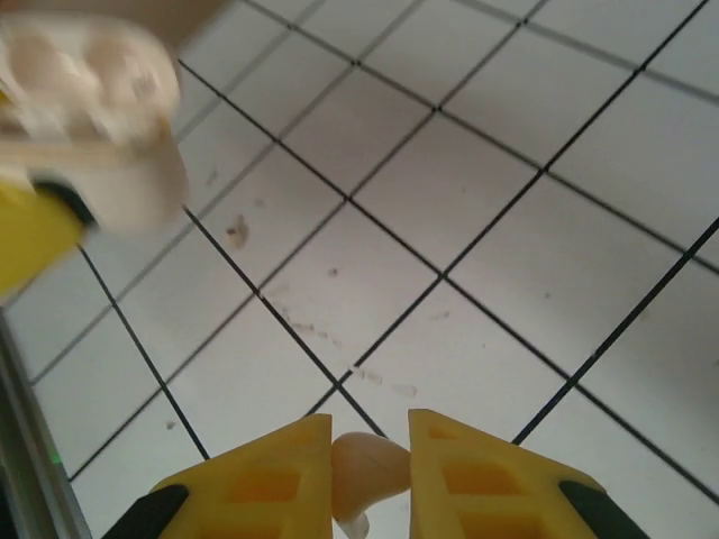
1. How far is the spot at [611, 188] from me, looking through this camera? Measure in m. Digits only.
0.281
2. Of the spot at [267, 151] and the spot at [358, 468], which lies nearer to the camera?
spot at [358, 468]
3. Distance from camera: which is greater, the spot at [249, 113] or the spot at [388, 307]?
spot at [249, 113]
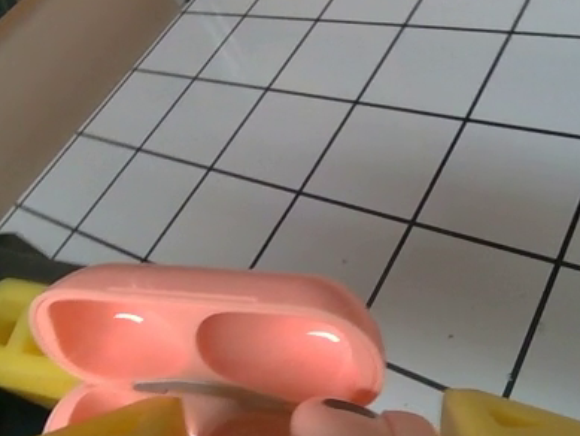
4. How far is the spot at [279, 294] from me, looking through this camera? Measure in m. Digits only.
0.084
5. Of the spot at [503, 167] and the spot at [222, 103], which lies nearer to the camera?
spot at [503, 167]
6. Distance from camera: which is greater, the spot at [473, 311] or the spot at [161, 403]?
spot at [473, 311]
